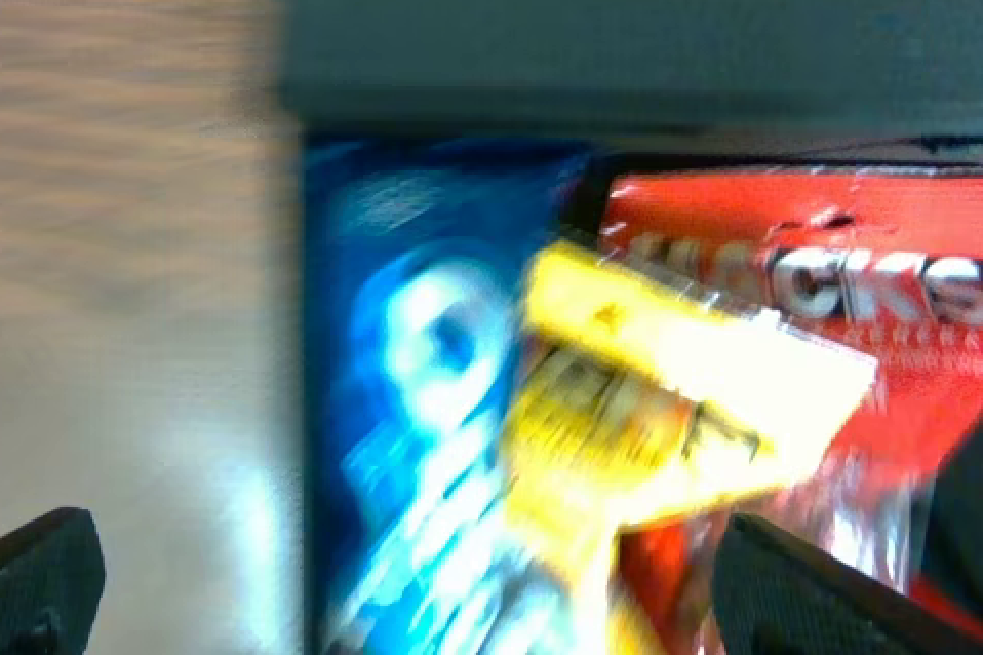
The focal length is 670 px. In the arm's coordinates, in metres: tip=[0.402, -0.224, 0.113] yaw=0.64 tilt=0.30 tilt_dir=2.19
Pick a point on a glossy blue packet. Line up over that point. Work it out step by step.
Glossy blue packet: at (429, 210)
Where the gripper would land: (394, 424)
Offset right in the picture ≈ 0.007 m
Offset up in the picture ≈ 0.047 m
Picture right, in the arm's axes = (cos(yaw), sin(yaw)) = (cos(0.64), sin(0.64)) = (0.802, 0.597)
Picture up, in the arm's axes = (-sin(yaw), cos(yaw)) = (-0.597, 0.802)
Move = offset right × picture right + offset up × picture up = 0.007 × (0.802, 0.597) + 0.047 × (-0.597, 0.802) = (-0.022, 0.042) m
Goal = tip + move = (0.402, -0.224) + (-0.022, 0.042) = (0.380, -0.182) m
Distance to move = √((-0.022)² + 0.042²) = 0.047 m
Already lined up (within 0.02 m)? 0.047 ≥ 0.02, so no
